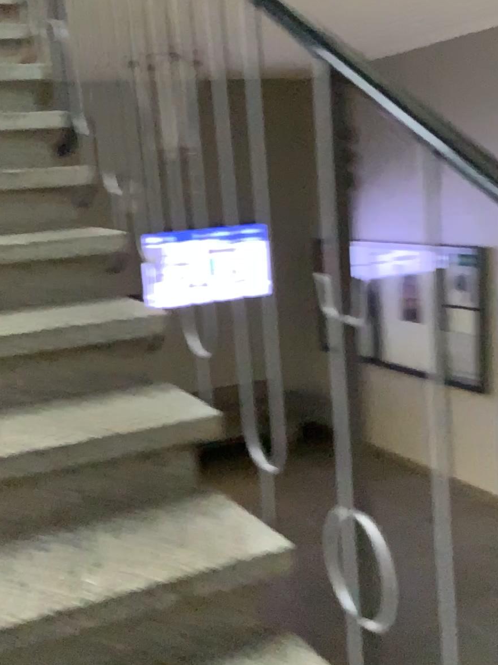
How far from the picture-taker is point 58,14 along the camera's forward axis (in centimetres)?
278

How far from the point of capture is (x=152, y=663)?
144cm

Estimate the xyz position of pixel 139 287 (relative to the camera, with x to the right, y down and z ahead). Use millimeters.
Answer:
(-229, -94, 1904)

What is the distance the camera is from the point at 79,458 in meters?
1.65

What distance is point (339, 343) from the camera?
4.22 feet

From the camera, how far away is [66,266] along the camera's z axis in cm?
221

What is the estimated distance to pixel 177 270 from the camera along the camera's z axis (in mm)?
1795

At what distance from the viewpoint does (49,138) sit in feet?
8.71

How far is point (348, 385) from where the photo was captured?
131 cm

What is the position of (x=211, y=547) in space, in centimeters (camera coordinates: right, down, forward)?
(-6, 35, 150)

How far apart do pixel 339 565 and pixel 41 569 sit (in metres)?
0.47

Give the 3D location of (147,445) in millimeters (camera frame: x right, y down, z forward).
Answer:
(-188, 210, 1697)

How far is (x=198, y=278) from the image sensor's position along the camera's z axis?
175cm
